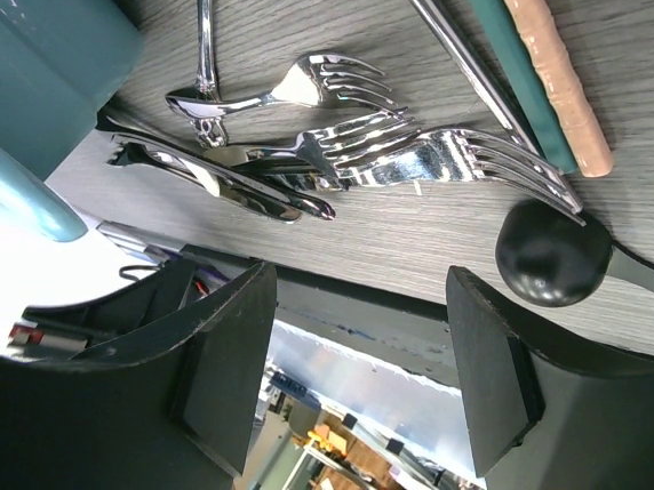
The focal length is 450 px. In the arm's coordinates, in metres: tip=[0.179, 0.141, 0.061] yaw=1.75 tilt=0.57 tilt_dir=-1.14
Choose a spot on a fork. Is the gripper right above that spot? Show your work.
Fork: at (324, 79)
Spot straight below the gripper: (422, 180)
Error right in the picture ≈ -0.044 m
Error up in the picture ≈ 0.027 m
Picture right, in the arm's axes = (cos(yaw), sin(yaw)) = (cos(1.75), sin(1.75)) = (-0.178, 0.984)
Picture up, in the arm's axes = (-sin(yaw), cos(yaw)) = (-0.984, -0.178)
Move = error right × picture right + error up × picture up = -0.044 × (-0.178, 0.984) + 0.027 × (-0.984, -0.178) = (-0.019, -0.048) m
New position = tip + move = (0.179, 0.141) + (-0.019, -0.048) = (0.160, 0.093) m
Length of the move = √((-0.019)² + (-0.048)²) = 0.052 m
Lined up (within 0.02 m)? 0.052 ≥ 0.02, so no
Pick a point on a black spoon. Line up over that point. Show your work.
Black spoon: at (552, 260)
Spot straight below the gripper: (422, 180)
Error right in the picture ≈ 0.053 m
Error up in the picture ≈ 0.007 m, ignoring height (the point only appears below the landing spot because of the viewpoint)
Picture right, in the arm's axes = (cos(yaw), sin(yaw)) = (cos(1.75), sin(1.75)) = (-0.178, 0.984)
Picture up, in the arm's axes = (-sin(yaw), cos(yaw)) = (-0.984, -0.178)
Move = error right × picture right + error up × picture up = 0.053 × (-0.178, 0.984) + 0.007 × (-0.984, -0.178) = (-0.016, 0.051) m
New position = tip + move = (0.179, 0.141) + (-0.016, 0.051) = (0.163, 0.192) m
Length of the move = √((-0.016)² + 0.051²) = 0.053 m
Already lined up (within 0.02 m)? 0.053 ≥ 0.02, so no
